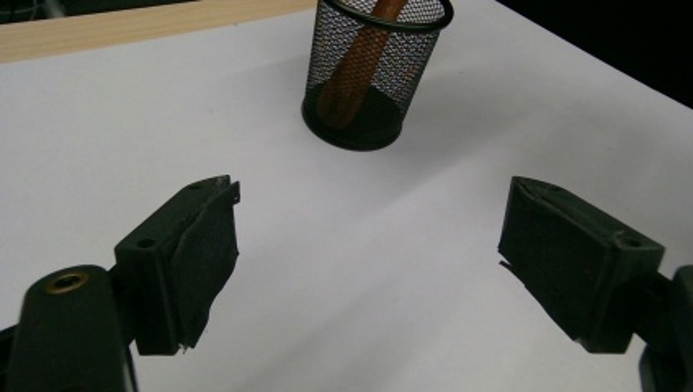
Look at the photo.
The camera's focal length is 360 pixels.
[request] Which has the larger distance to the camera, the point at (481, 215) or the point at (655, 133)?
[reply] point at (655, 133)
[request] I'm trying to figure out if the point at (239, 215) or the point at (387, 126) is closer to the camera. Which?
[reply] point at (239, 215)
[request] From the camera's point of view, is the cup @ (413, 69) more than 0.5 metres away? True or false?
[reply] false
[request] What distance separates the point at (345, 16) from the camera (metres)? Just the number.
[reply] 0.200
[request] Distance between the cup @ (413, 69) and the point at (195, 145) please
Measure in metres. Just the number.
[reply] 0.153
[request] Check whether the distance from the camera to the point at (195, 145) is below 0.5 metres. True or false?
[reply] true
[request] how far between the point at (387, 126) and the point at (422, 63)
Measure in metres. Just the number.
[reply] 0.052
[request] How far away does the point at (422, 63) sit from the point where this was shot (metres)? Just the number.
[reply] 0.228
